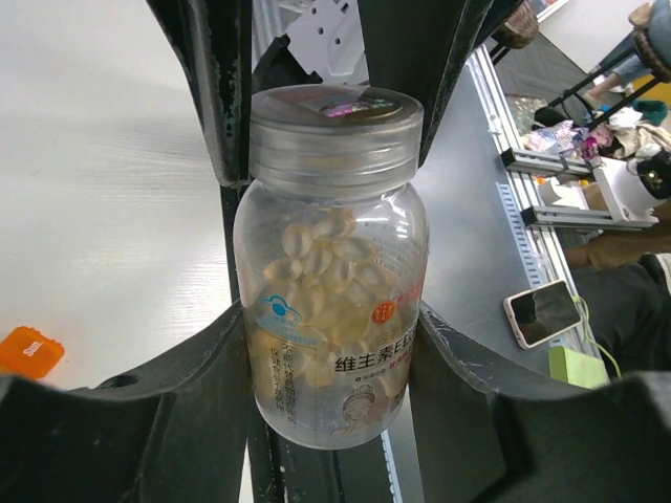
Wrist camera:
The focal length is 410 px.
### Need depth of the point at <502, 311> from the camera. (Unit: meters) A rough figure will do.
Depth: 0.62 meters.

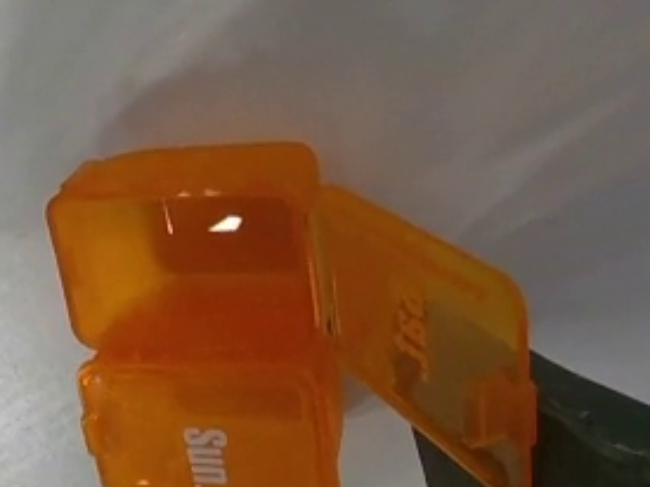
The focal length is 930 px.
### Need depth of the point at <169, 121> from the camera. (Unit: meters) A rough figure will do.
Depth: 0.15 meters.

